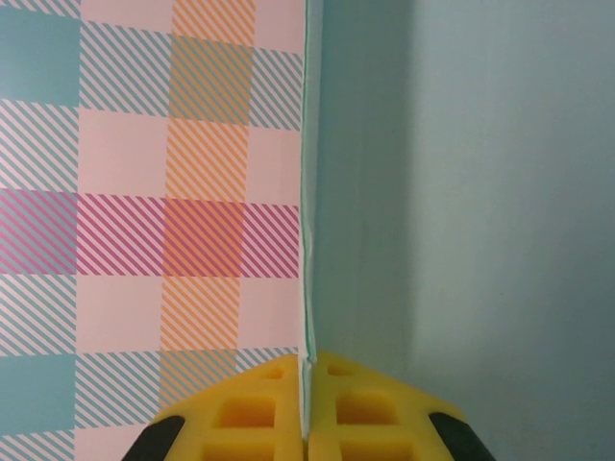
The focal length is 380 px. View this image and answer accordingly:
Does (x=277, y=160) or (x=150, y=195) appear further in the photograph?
(x=277, y=160)

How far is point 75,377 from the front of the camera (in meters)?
0.411

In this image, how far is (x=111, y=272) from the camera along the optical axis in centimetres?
40.9

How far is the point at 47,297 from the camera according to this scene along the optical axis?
1.302 feet

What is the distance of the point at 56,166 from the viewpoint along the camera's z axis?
0.387 m

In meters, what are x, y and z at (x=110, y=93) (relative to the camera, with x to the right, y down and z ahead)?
(-0.200, -0.145, 0.392)

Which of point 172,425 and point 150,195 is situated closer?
point 172,425

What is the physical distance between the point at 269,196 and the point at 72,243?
217mm

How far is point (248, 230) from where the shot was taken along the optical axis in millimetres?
440

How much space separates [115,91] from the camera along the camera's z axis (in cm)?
39.3

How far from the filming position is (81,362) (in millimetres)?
411

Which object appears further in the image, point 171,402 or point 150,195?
point 171,402

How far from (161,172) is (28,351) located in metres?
0.238

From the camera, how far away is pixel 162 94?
0.404 metres

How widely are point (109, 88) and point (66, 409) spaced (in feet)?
1.154

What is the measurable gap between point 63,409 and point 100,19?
419mm

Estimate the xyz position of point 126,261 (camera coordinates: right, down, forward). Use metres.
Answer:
(-0.193, 0.033, 0.412)

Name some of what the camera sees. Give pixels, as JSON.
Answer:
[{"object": "teal paper box", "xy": [480, 192]}]
